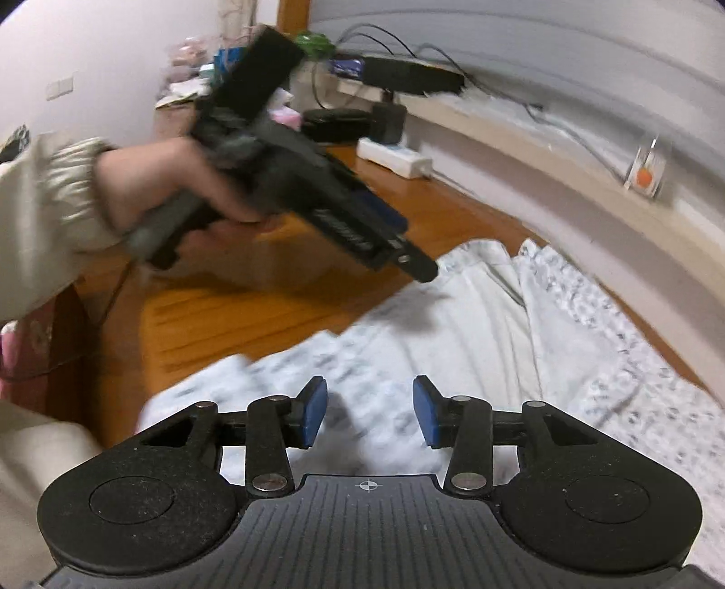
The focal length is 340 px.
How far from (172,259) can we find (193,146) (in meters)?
0.093

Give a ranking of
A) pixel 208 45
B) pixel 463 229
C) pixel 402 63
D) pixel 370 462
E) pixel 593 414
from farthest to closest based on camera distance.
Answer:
pixel 208 45
pixel 402 63
pixel 463 229
pixel 593 414
pixel 370 462

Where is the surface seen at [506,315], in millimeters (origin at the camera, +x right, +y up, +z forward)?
(104, -10, 248)

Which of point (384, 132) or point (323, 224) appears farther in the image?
point (384, 132)

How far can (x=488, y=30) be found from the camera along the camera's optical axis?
1.285 ft

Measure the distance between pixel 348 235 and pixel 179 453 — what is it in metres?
0.137

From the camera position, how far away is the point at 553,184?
1.155 feet

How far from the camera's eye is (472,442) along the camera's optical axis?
0.237 ft

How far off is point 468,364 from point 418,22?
26.06 inches

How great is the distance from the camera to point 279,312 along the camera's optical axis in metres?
0.237

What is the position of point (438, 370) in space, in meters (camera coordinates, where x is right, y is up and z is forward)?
(0.042, -0.043, 0.207)

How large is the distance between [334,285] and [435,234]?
0.141 metres

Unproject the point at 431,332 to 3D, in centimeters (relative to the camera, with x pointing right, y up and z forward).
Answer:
(4.1, -2.1, 23.2)

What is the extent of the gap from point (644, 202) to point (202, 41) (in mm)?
1901

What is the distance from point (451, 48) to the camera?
18.19 inches

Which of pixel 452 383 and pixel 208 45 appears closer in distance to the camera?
pixel 452 383

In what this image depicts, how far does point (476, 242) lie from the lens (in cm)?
31.0

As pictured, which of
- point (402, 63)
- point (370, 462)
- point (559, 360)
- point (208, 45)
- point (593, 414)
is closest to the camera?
point (370, 462)

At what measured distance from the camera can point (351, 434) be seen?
16.6 cm

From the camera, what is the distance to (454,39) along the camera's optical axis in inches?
17.72

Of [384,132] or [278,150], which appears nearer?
[278,150]

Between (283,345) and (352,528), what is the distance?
177 millimetres

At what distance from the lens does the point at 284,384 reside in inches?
7.28
